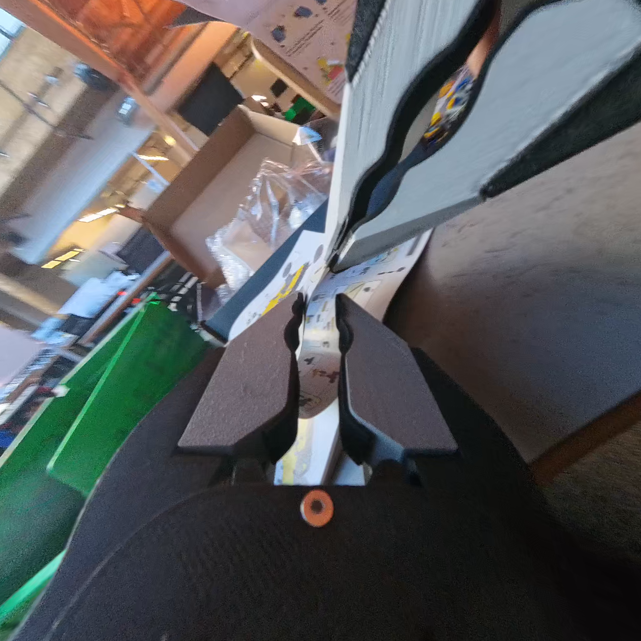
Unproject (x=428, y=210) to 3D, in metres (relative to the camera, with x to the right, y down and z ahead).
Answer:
(0.036, -0.037, 0.090)

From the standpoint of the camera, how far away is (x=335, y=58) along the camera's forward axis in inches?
19.30

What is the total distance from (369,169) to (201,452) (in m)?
0.10

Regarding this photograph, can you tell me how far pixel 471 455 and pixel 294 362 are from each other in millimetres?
54

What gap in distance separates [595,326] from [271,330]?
14.7 centimetres

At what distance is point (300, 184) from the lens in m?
0.33

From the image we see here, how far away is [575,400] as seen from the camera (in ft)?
0.37

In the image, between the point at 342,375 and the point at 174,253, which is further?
the point at 174,253

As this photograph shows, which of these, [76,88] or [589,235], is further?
[76,88]

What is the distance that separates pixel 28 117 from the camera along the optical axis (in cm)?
467.5

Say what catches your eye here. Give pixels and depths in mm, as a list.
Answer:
- illustrated instruction booklet (364, 287): 235 mm
- grey table (520, 312): 149 mm
- curled page (318, 374): 192 mm

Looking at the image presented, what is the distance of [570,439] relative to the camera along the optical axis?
0.11 metres

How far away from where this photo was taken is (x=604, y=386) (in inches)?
4.31

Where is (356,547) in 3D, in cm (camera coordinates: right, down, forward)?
(0.6, 3.8, 4.5)

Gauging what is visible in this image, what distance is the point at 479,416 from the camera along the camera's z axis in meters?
0.07

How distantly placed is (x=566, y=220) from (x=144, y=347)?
0.38 m

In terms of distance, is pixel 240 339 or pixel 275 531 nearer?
pixel 275 531

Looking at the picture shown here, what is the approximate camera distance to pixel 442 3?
0.07m
